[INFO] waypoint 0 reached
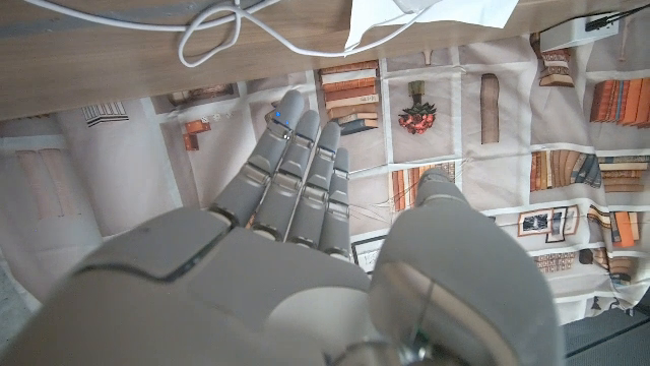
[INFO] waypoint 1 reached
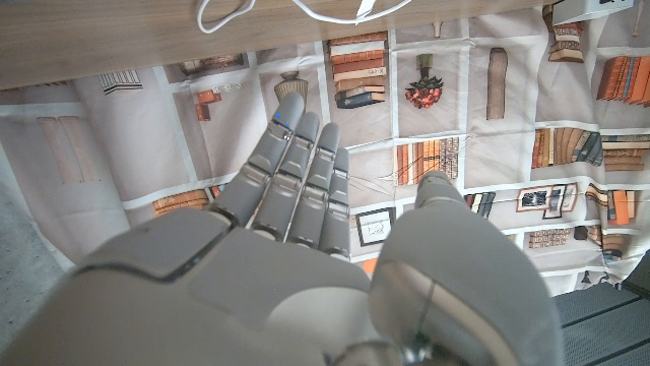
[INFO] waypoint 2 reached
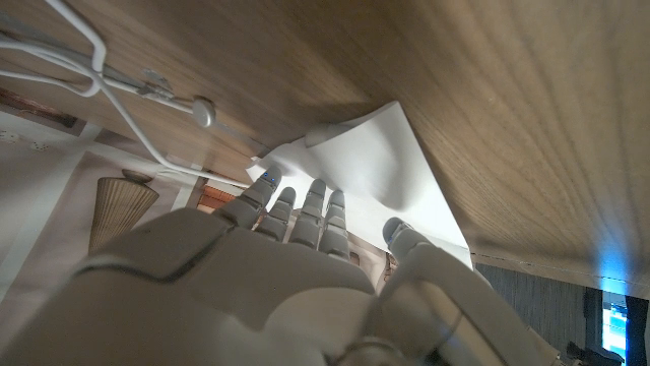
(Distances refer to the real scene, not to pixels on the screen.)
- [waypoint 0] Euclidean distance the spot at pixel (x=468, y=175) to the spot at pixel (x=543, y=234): 31 cm
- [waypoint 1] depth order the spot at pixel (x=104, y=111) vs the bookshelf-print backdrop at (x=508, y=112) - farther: the bookshelf-print backdrop at (x=508, y=112)
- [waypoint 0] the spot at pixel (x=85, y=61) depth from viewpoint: 27 cm
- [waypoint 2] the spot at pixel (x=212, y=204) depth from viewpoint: 44 cm
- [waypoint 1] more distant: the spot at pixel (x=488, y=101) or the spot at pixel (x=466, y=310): the spot at pixel (x=488, y=101)
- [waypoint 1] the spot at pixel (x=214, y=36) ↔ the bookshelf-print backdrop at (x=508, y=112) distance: 71 cm
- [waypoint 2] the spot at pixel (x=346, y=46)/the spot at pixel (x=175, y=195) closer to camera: the spot at pixel (x=346, y=46)
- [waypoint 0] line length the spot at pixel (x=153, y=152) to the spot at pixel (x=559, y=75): 99 cm
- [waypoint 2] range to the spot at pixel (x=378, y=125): 12 cm
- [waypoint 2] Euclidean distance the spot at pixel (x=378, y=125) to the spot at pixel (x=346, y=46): 4 cm
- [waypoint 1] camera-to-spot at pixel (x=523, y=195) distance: 67 cm
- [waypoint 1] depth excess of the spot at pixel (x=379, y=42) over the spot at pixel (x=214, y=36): 15 cm
